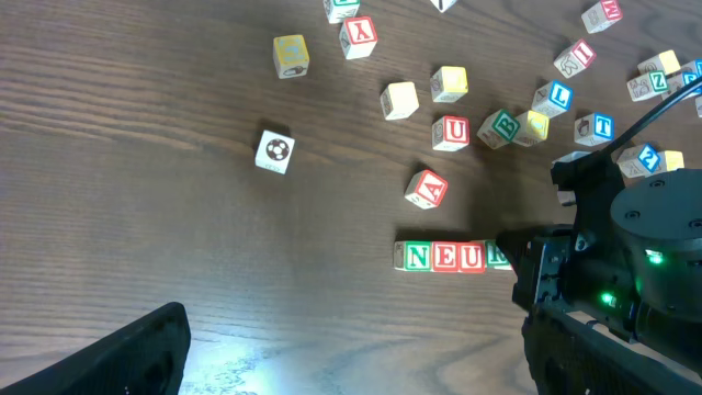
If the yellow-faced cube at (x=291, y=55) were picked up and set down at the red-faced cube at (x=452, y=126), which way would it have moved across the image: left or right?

right

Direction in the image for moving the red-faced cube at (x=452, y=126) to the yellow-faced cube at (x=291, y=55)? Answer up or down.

up

